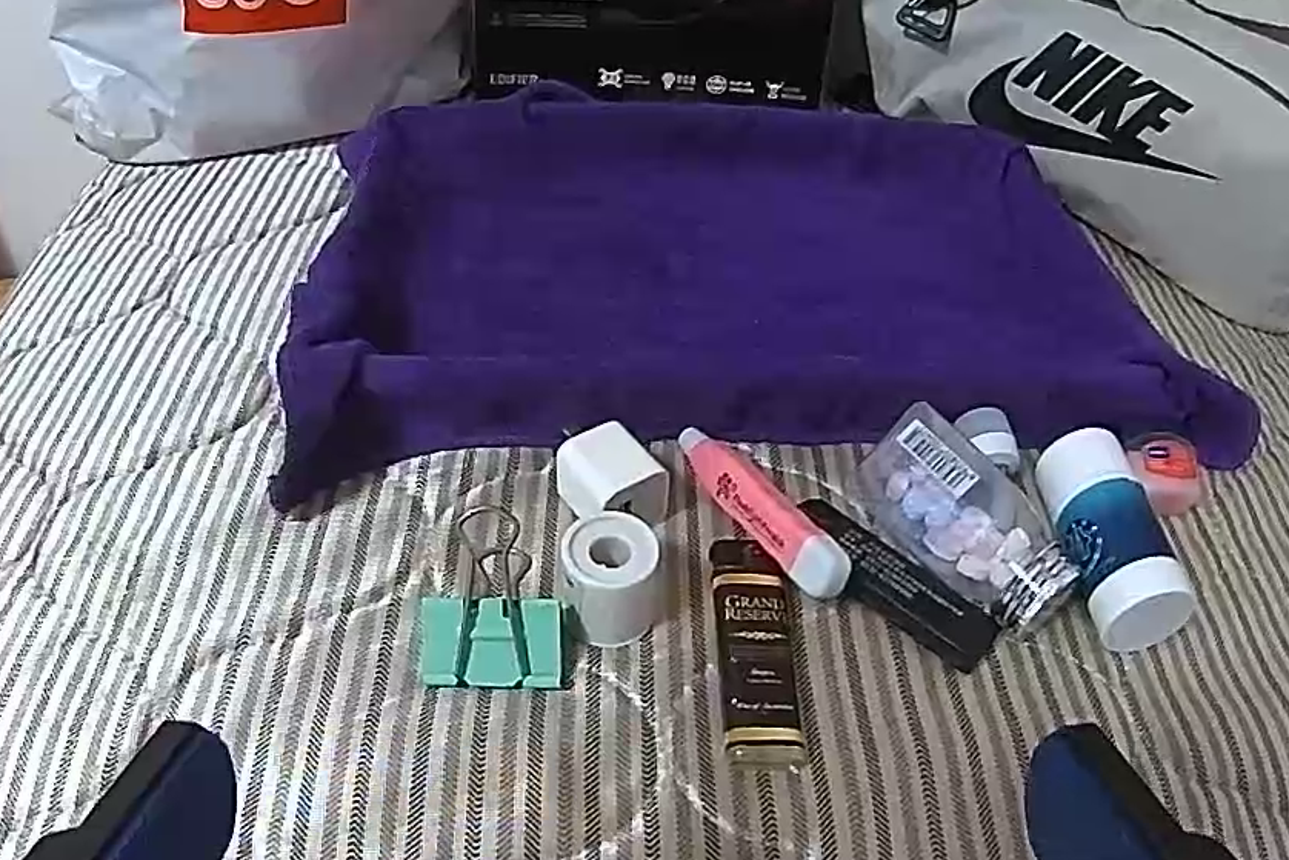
Prompt: Determine the vector, in metres, from the camera's origin to the green binder clip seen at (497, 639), with components along x right, y down, z forward.
Response: (-0.040, 0.052, 0.272)

Prompt: What is the 3D position of the white tape roll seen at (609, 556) relative to the camera, given as x, y, z in metres with axes x right, y down, z forward?
Response: (-0.007, 0.029, 0.283)

